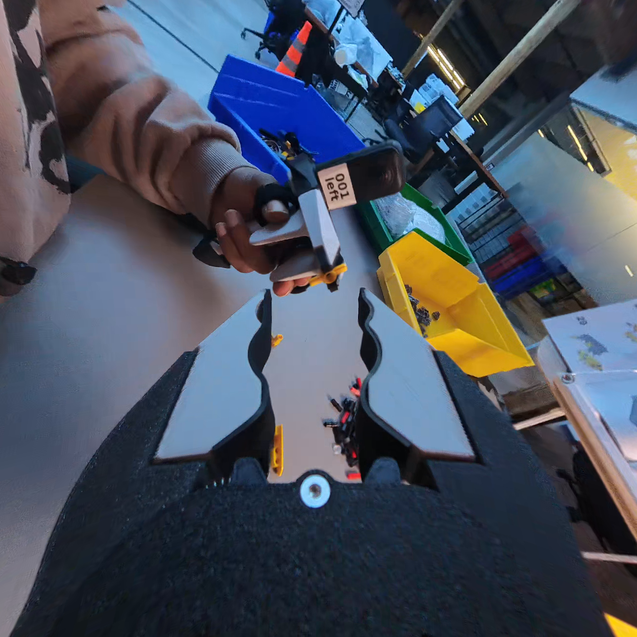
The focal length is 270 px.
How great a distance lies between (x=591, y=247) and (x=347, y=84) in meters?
3.725

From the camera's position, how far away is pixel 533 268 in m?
4.197

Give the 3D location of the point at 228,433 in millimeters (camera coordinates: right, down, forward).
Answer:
(-22, 28, 66)

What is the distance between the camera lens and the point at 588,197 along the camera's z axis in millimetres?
3743

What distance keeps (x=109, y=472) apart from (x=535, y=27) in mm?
6531

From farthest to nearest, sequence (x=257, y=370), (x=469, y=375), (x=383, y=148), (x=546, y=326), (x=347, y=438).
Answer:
1. (x=469, y=375)
2. (x=546, y=326)
3. (x=347, y=438)
4. (x=383, y=148)
5. (x=257, y=370)

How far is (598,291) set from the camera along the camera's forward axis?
3.268 meters

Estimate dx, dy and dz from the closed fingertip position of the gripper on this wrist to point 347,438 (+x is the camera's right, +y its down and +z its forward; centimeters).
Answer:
(3.0, 14.0, 12.7)

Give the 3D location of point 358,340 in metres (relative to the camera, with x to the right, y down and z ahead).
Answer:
(0.058, 0.032, 0.389)

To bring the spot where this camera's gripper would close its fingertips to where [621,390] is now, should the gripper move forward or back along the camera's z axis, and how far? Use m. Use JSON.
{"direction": "forward", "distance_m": 0.147}

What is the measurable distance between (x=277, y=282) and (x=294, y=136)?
50.1 centimetres

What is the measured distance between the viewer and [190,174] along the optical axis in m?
0.252

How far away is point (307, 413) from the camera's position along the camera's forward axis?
274mm

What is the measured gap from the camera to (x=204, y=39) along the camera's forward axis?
2.497 m

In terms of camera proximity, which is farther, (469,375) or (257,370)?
(469,375)

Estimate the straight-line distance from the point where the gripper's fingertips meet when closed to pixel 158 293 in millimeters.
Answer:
172

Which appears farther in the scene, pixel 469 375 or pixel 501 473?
pixel 469 375

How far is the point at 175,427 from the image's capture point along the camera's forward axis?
2.65 inches

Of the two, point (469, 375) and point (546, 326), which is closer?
point (546, 326)

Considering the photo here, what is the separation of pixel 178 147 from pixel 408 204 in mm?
430

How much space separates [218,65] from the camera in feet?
7.841

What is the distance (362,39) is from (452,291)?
8.570 feet

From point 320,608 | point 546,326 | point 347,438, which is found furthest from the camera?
point 546,326

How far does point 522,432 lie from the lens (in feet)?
7.448

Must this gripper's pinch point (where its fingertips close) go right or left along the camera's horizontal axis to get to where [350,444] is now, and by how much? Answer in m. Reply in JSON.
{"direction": "right", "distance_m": 0.034}

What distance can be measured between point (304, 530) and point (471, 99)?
6.190 metres

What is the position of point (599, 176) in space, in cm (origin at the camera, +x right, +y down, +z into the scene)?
(394.6, -199.7, 375.5)
